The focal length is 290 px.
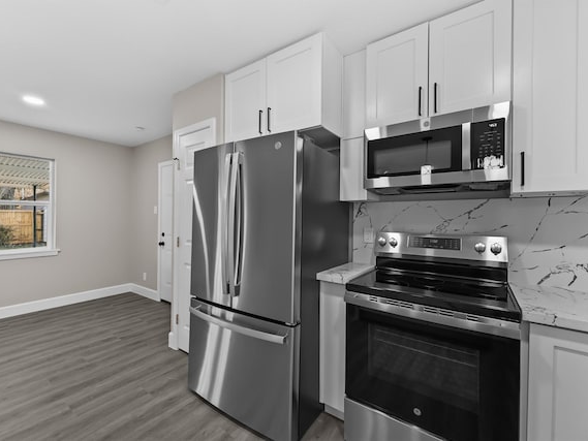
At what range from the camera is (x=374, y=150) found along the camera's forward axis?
73.6 inches

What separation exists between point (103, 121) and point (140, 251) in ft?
7.24

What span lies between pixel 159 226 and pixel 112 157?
1471mm

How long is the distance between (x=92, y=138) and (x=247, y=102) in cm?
363

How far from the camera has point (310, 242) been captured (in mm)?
1810

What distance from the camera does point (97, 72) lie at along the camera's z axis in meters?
2.47

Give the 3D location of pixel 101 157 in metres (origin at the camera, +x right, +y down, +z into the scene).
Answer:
(-3.14, -1.03, 4.64)

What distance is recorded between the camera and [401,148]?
1.77 meters

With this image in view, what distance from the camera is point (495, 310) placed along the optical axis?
127 centimetres

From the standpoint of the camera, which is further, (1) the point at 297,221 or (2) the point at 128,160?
(2) the point at 128,160

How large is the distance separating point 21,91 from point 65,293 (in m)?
2.86

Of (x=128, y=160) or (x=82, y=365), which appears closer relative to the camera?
(x=82, y=365)

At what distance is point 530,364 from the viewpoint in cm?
130

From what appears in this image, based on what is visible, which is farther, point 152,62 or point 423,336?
point 152,62

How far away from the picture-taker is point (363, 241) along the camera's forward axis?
2.31 metres

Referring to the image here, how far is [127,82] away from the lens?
2.65 m

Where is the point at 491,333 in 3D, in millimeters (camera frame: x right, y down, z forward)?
(855, 489, 1278)

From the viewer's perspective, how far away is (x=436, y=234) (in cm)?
196

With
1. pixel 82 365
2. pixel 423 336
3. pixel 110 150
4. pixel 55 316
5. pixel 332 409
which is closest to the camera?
pixel 423 336

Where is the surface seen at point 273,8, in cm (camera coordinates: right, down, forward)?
(-12, -125, 170)

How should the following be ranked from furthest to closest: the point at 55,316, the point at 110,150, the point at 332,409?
the point at 110,150, the point at 55,316, the point at 332,409

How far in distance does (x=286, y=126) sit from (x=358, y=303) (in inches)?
49.3

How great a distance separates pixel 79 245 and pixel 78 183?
956mm
